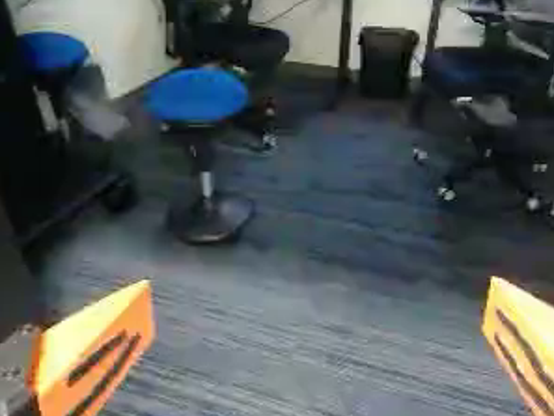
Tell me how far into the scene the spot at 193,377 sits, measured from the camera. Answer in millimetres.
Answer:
1204 millimetres.
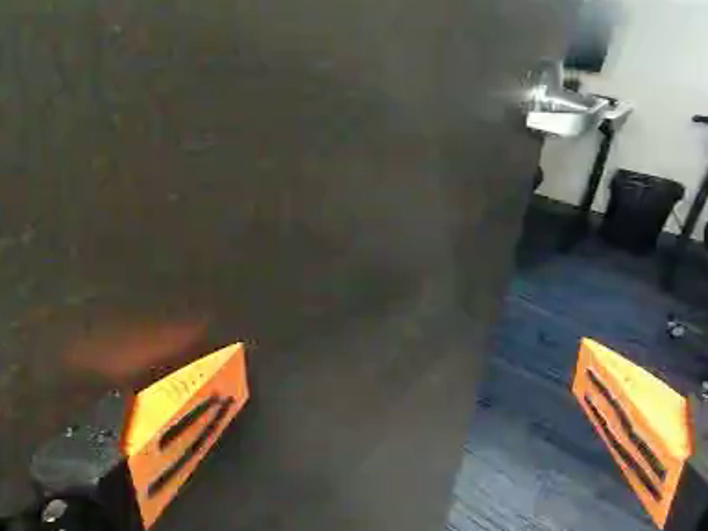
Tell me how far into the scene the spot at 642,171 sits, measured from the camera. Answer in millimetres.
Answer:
2461 millimetres.
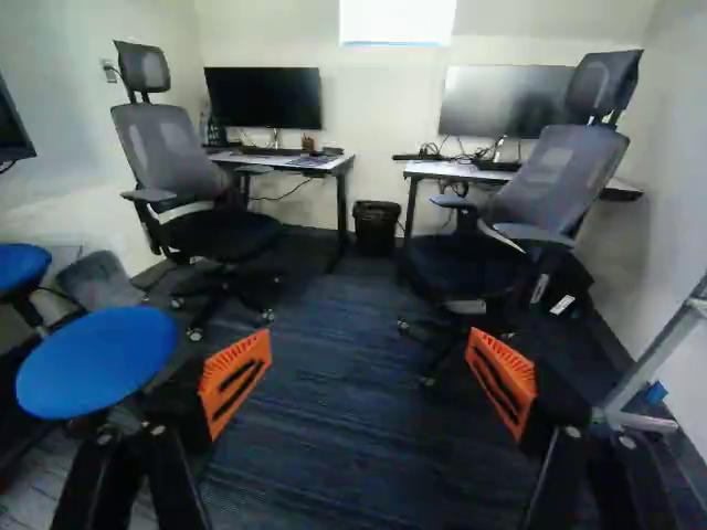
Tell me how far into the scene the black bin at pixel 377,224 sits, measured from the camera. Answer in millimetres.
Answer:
2034 millimetres.
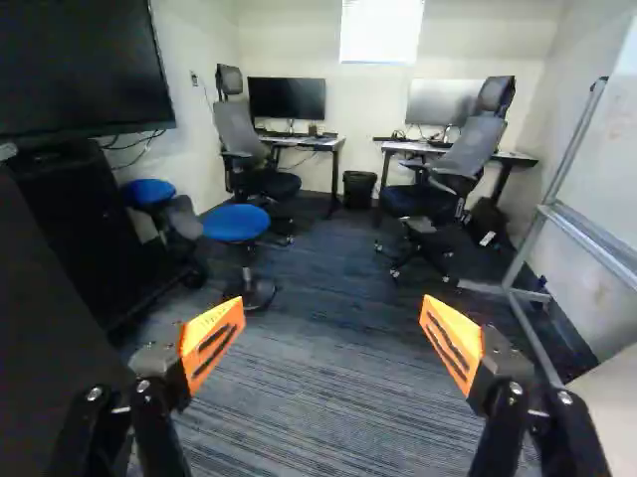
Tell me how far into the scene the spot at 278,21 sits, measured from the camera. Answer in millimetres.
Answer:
2257 millimetres.
